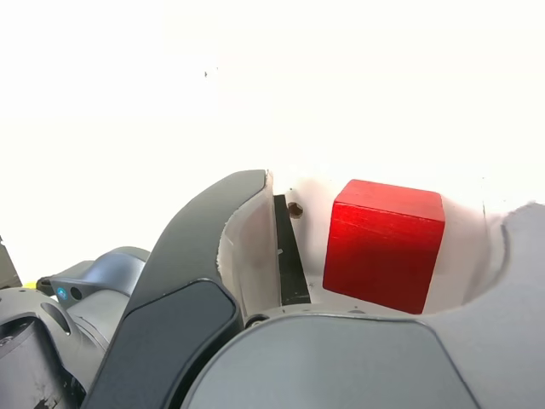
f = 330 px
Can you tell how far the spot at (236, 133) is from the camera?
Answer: roughly 18.2 cm
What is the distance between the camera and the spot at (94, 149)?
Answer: roughly 22.8 cm
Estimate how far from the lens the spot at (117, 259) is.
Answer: roughly 23.6 cm
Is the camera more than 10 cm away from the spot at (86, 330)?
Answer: yep
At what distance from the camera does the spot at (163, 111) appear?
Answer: roughly 19.6 cm
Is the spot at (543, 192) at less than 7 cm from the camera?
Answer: nope
